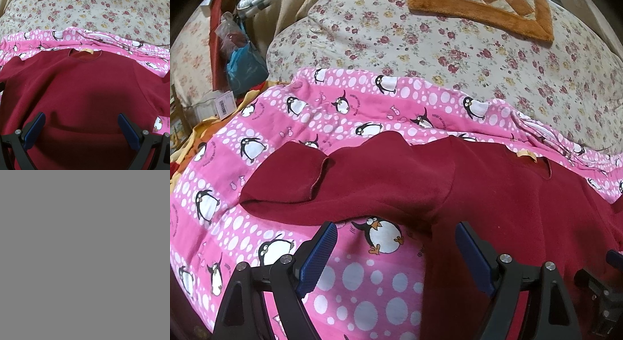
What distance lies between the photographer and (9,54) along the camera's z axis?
13.14 inches

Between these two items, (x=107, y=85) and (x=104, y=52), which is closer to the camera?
(x=107, y=85)

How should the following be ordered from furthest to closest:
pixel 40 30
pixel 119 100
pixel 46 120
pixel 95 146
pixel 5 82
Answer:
pixel 40 30 > pixel 5 82 > pixel 119 100 > pixel 46 120 > pixel 95 146

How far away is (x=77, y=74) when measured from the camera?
19.5 cm

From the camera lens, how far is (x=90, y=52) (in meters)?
0.28

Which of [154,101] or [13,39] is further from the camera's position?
[13,39]

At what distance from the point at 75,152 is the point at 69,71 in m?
0.17

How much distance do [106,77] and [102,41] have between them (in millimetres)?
183

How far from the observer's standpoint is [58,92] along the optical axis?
161mm

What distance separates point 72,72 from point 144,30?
0.36 meters

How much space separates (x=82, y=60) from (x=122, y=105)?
0.530 ft

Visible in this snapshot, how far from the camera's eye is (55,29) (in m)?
0.32

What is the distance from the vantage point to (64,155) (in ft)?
0.29

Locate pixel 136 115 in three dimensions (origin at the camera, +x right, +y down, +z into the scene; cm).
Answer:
(8.7, 4.9, 12.4)

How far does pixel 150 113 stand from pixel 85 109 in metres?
0.12

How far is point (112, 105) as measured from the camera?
0.14m

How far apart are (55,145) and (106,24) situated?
401mm

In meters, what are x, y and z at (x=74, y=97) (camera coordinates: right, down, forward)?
(-0.018, 0.022, 0.153)

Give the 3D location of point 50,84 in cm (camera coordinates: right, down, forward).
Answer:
(-7.2, -0.1, 17.5)

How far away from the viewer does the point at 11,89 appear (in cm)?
15.9

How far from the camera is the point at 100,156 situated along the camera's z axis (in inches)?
3.48

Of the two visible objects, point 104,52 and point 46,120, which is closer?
point 46,120

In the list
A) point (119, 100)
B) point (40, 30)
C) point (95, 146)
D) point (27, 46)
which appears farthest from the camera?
point (27, 46)
